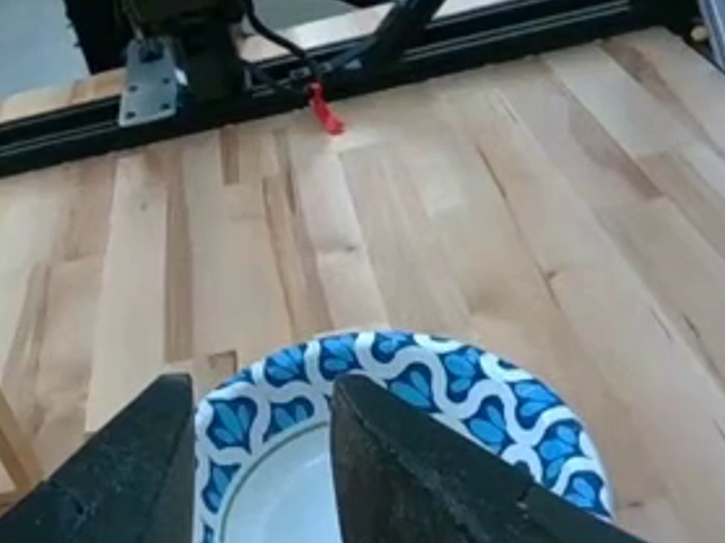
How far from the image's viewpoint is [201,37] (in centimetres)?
67.4

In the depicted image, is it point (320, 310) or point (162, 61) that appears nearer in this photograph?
point (320, 310)

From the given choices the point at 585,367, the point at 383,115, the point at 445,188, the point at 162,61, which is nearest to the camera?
the point at 585,367

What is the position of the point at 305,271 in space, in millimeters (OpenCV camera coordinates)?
(-38, 0, 532)

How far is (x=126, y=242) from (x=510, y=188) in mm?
262

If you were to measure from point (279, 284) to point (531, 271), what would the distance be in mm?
146

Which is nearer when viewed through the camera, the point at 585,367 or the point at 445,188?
the point at 585,367

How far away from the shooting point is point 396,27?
2.326 ft

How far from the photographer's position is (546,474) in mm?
357

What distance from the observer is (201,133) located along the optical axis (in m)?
0.699

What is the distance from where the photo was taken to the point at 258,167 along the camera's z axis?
642 mm

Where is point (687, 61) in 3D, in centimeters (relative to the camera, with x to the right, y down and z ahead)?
(23.3, -15.6, 68.0)

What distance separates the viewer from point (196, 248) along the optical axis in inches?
22.37

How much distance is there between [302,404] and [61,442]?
139 millimetres

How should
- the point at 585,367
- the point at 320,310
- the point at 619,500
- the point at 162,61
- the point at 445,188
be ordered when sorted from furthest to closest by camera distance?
the point at 162,61
the point at 445,188
the point at 320,310
the point at 585,367
the point at 619,500

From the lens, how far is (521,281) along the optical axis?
500 millimetres

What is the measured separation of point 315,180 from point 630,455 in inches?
11.90

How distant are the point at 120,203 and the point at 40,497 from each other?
585 mm

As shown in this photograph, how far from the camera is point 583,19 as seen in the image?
2.382 ft

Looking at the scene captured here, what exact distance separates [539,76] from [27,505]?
672mm

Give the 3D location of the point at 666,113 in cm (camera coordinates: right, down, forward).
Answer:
(20.1, -10.9, 62.7)

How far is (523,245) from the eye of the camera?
526mm
